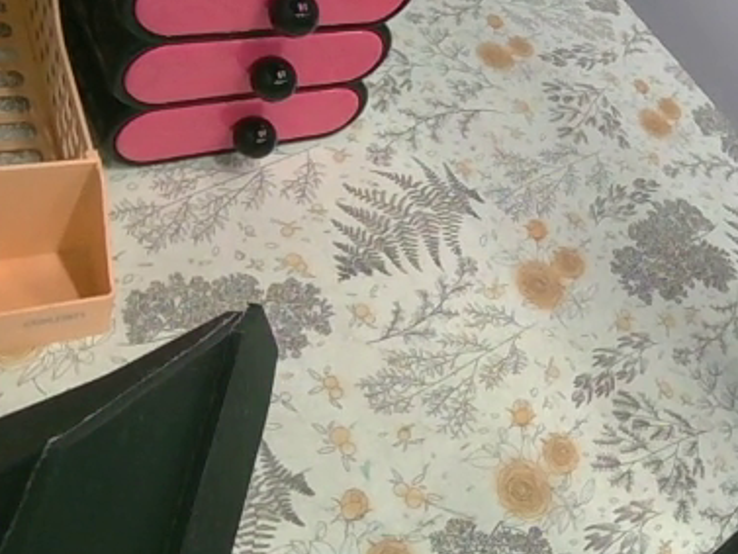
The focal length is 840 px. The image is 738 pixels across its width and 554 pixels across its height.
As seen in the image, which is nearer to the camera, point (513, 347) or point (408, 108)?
point (513, 347)

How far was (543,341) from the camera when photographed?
25.02 inches

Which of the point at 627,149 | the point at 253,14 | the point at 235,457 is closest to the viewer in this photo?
the point at 235,457

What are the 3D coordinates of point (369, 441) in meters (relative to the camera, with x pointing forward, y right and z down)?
(0.552, 0.002, 0.104)

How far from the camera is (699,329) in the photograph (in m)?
0.691

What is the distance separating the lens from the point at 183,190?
61.6 centimetres

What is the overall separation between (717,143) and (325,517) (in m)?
0.582

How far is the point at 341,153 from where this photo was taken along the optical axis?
0.678 meters

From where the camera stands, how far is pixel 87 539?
95mm

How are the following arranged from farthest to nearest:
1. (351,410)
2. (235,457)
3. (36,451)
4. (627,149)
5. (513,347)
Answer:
(627,149) → (513,347) → (351,410) → (235,457) → (36,451)

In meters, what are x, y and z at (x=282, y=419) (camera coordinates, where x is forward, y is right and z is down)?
(0.545, -0.050, 0.087)

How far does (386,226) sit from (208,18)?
209 mm

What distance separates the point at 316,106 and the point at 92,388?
0.541 metres

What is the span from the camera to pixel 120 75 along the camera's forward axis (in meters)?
0.530

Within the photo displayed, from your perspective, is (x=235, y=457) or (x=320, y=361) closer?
(x=235, y=457)

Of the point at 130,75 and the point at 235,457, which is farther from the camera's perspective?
the point at 130,75

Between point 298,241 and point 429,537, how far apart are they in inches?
8.82

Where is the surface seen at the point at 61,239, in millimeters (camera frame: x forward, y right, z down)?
(549, -182, -24)

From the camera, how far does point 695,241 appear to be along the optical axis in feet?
2.462

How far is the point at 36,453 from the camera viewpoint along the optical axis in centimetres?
9.1

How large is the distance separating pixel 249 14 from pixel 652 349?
399 mm

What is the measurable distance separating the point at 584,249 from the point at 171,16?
378mm

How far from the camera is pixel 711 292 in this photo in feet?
2.359
